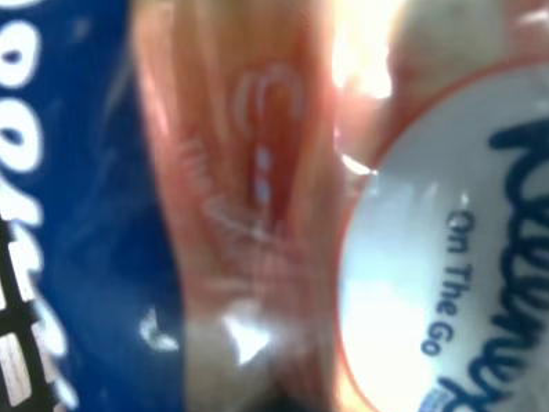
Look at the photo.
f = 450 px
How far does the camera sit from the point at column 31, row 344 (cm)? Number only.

20.0

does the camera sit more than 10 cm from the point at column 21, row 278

yes

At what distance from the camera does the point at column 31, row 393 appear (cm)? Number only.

19.2

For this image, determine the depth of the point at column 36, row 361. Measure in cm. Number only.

19.9

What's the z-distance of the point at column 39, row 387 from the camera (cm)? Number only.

19.7

